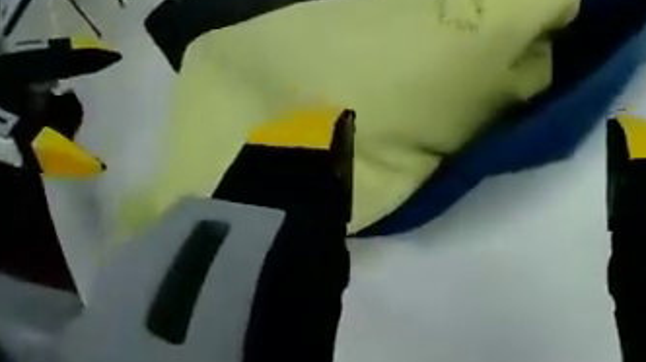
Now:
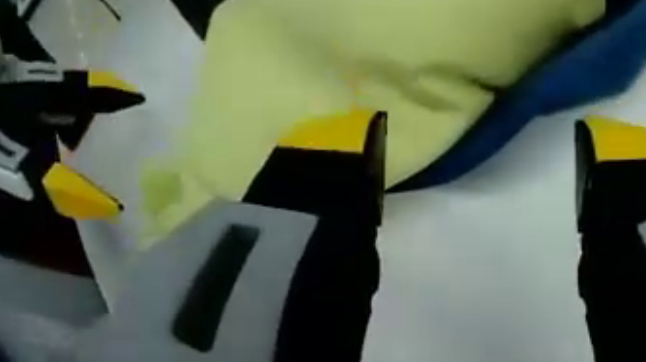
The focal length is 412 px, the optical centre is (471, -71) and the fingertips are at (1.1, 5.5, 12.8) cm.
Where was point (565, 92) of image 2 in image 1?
[506, 163]
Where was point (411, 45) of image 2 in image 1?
[369, 110]
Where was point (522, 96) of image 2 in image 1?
[467, 162]
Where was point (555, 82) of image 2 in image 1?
[499, 151]
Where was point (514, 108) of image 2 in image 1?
[459, 173]
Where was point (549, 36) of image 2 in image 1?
[493, 108]
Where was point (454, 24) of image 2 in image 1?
[402, 94]
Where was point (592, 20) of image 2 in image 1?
[536, 92]
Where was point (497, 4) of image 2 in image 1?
[448, 78]
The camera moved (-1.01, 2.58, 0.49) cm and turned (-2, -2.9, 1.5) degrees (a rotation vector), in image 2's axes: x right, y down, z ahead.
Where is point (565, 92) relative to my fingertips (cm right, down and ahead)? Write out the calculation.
Same point in image 1: (506, 163)
Lens distortion: too large to triangulate
Depth by eye ≈ 13.7 cm
Right of the camera ≈ 3.4 cm
Down from the camera ≈ 5.9 cm
Offset = (right, down, depth) − fingertips = (3.4, 5.9, 13.7) − (1.1, 5.5, 12.8) = (2.3, 0.4, 0.9) cm
Between the fingers? maybe
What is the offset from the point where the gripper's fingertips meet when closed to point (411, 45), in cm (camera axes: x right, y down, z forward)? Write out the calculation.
Same point in image 1: (369, 110)
Lens distortion: too large to triangulate
Depth by eye ≈ 14.9 cm
Right of the camera ≈ -2.2 cm
Down from the camera ≈ 4.4 cm
Offset = (right, down, depth) − fingertips = (-2.2, 4.4, 14.9) − (1.1, 5.5, 12.8) = (-3.3, -1.1, 2.1) cm
Between the fingers? no
